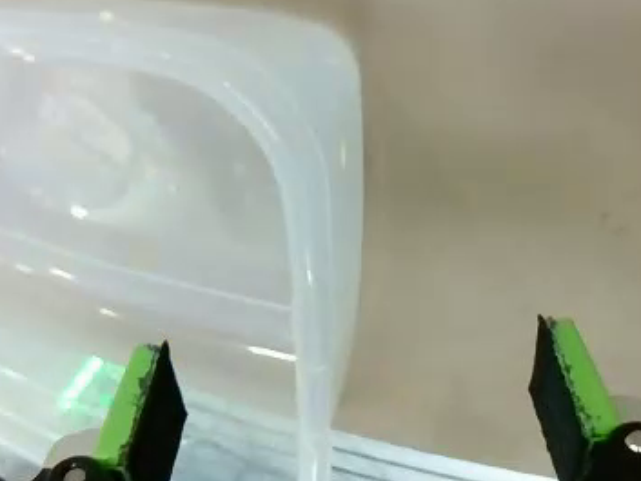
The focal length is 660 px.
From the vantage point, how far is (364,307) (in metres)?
0.291

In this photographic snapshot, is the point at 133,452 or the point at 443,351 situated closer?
the point at 133,452

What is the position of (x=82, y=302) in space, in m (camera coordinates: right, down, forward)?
(-0.132, 0.035, 0.352)

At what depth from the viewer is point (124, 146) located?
0.935 ft

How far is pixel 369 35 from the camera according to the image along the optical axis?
8.81 inches

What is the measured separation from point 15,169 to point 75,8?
0.349 feet

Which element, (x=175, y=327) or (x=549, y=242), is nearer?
(x=549, y=242)

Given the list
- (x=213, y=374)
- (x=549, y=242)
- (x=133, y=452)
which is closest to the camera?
(x=133, y=452)

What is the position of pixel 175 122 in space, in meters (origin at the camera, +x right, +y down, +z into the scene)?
(-0.061, -0.049, 0.268)

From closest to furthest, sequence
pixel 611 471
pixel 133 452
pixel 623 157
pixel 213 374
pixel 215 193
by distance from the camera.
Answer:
pixel 611 471 < pixel 133 452 < pixel 623 157 < pixel 215 193 < pixel 213 374

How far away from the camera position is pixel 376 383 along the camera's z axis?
315 mm

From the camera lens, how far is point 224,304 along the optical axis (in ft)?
1.037

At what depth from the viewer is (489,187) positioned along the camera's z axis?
0.239m

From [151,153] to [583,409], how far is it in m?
0.220

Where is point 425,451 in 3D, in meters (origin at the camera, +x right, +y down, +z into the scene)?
(0.054, 0.110, 0.329)

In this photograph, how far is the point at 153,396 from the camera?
0.129 m

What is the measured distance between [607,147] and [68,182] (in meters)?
0.245

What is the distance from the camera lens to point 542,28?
200 millimetres

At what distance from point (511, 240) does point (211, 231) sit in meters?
0.130

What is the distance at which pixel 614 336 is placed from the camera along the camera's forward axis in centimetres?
25.3

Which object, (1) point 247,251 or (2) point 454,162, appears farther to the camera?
(1) point 247,251

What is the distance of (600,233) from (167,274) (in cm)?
20.0

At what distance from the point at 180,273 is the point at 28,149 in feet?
0.330
